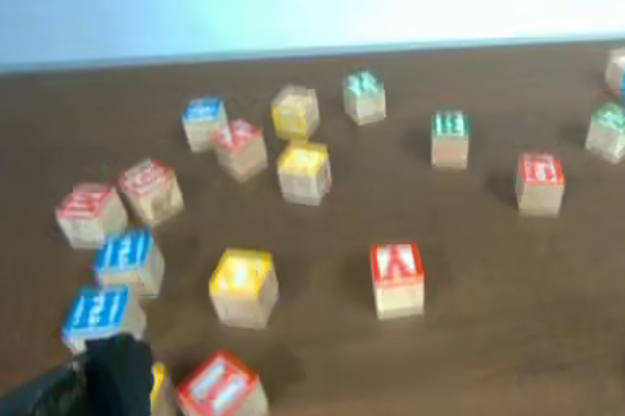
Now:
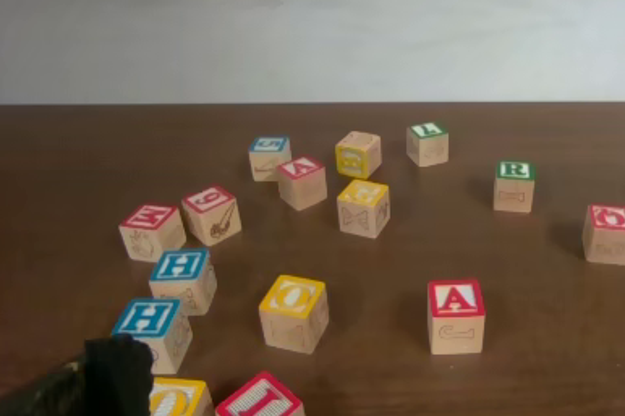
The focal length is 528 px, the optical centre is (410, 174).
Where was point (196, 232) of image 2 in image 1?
[137, 212]
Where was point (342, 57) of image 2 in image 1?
[270, 7]
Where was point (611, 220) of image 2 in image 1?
[540, 176]
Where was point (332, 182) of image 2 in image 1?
[271, 145]
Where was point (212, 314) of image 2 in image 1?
[164, 295]
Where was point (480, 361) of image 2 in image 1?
[422, 317]
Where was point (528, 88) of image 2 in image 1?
[462, 30]
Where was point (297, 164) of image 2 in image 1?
[233, 134]
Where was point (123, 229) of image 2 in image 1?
[62, 219]
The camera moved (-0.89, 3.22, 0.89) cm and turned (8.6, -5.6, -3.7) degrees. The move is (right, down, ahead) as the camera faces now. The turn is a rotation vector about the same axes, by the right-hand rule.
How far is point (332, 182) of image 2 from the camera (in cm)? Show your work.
Same point in image 1: (271, 145)
Lens distortion: small
Without the rotation = (271, 145) rotated by (-8.6, 5.6, 3.7) degrees = (324, 217)
Shift in y = 217 - 182 = 35 px
Pixels from centre = 217 - 174 = 43 px
Depth = (focal length · move down - pixels from centre · move ahead) / shift = (528 · 3.22 - 43 · 0.89) / 35 = (1700.16 - 38.27) / 35 = 1661.89 / 35 = 47.5 cm
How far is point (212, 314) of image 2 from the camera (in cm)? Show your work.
Same point in image 1: (164, 295)
Lens distortion: small
Without the rotation = (164, 295) rotated by (-8.6, 5.6, 3.7) degrees = (205, 360)
Shift in y = 360 - 314 = 46 px
Pixels from centre = 360 - 174 = 186 px
Depth = (focal length · move down - pixels from centre · move ahead) / shift = (528 · 3.22 - 186 · 0.89) / 46 = (1700.16 - 165.54) / 46 = 1534.62 / 46 = 33.4 cm
